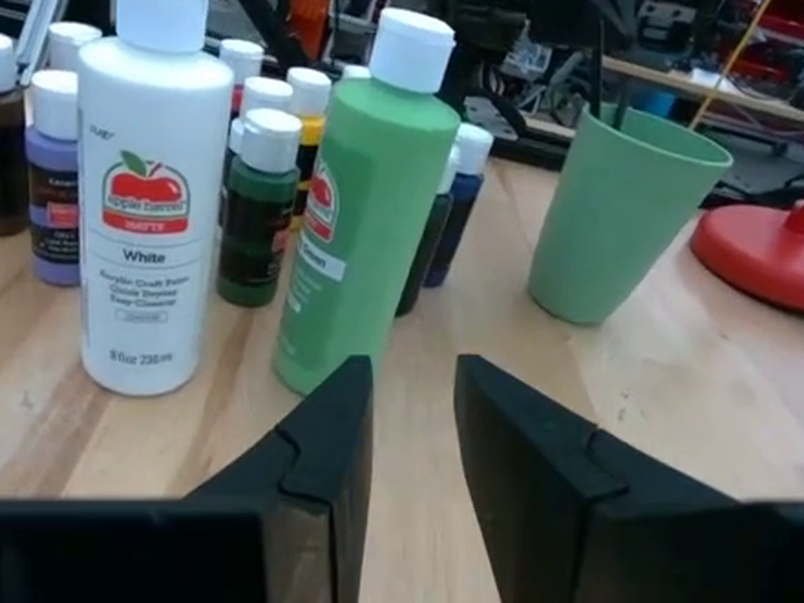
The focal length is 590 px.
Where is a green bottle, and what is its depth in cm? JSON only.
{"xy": [390, 136], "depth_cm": 20.2}
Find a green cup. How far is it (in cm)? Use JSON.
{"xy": [640, 172], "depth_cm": 30.5}
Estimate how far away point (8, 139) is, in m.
0.286
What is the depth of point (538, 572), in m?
0.069
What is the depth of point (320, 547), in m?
0.052
